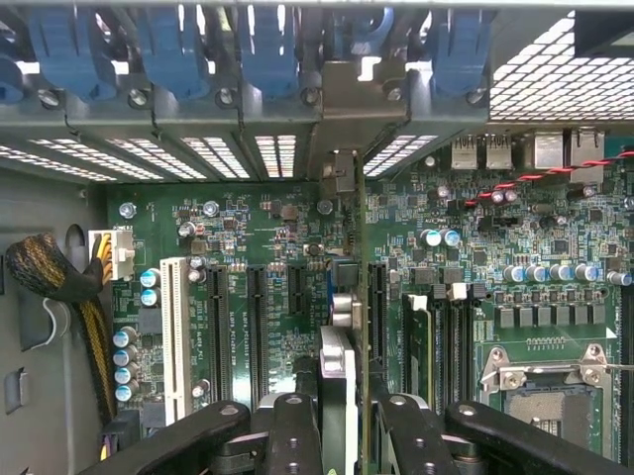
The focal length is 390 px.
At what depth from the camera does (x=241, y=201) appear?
0.662 ft

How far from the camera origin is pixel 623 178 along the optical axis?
8.44 inches

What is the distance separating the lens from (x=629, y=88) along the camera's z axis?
13.5 centimetres

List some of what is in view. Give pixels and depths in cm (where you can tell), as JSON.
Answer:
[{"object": "green motherboard", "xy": [297, 228], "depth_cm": 20.4}, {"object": "small silver capacitors", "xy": [449, 237], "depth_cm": 20.5}, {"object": "silver metal bracket", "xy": [335, 358]}]

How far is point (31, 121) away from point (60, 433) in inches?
5.57

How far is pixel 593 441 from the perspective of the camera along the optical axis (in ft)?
0.708

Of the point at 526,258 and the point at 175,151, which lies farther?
the point at 526,258

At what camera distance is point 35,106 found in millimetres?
90

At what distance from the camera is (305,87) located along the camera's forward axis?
0.093 metres

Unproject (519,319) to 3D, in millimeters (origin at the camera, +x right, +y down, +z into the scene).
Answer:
(110, 41, 208)

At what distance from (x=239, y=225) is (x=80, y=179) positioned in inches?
2.91

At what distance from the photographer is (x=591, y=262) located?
0.701 ft

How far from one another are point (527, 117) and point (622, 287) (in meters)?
0.124

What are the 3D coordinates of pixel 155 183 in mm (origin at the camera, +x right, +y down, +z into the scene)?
(-82, -30, 199)

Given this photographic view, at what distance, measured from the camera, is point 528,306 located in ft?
0.692

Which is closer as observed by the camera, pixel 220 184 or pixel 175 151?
pixel 175 151

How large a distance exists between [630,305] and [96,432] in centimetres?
29.2

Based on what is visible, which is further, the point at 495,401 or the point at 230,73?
the point at 495,401
